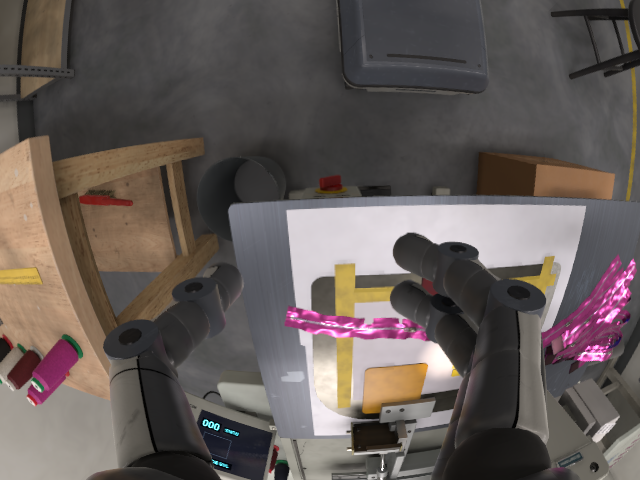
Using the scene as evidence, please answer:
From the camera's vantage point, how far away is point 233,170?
1.036 meters

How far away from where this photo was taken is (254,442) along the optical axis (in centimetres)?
46.5

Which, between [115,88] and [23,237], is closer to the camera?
[23,237]

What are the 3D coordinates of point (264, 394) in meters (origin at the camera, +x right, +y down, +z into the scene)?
(-0.107, 0.298, 0.505)

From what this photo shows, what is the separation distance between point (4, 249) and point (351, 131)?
1.086m

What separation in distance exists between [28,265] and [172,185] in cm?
57.1

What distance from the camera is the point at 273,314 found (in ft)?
1.145

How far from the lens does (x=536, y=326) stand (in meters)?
0.056

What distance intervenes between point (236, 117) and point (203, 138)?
157 mm

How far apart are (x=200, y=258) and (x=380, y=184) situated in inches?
28.51

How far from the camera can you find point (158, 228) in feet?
2.982

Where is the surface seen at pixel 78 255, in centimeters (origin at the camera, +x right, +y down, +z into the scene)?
(-48.7, 3.1, 45.1)

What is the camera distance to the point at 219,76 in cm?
94.4

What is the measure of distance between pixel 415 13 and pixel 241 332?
1.474m

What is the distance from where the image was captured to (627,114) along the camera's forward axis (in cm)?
85.0

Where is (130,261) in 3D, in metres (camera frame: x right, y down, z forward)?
(-0.727, 0.082, 0.962)

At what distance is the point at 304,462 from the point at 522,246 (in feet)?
1.918

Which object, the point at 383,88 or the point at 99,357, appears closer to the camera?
the point at 99,357

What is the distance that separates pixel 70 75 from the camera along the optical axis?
0.872 m

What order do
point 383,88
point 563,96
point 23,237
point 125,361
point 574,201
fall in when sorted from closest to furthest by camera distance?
point 125,361 < point 574,201 < point 23,237 < point 383,88 < point 563,96

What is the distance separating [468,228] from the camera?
30.1cm

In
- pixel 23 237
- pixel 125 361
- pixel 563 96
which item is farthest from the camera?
pixel 563 96

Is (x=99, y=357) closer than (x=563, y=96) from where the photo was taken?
Yes
